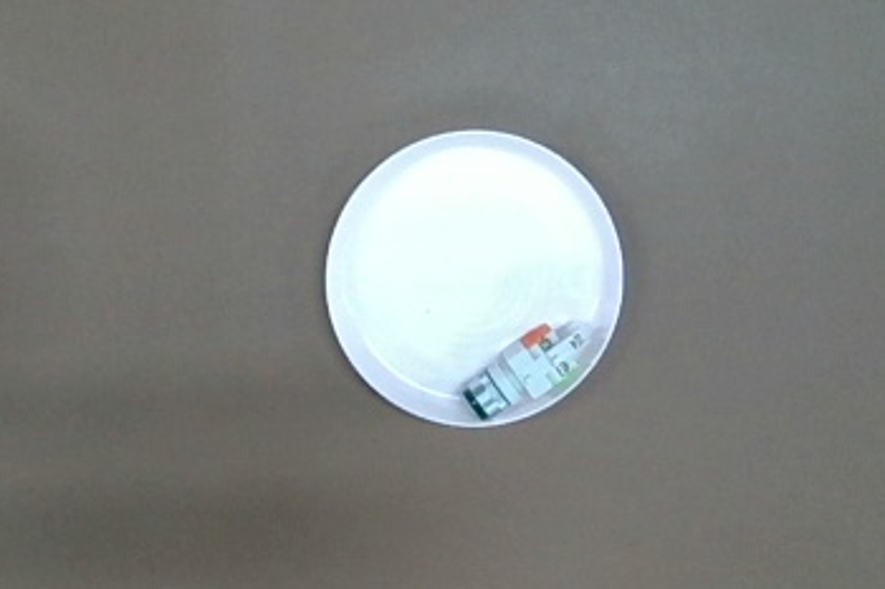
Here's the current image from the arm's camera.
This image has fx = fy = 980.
Do you know how wide the plate seen at (474, 241) is, in inches? Leave out the unit.
Answer: 7.3
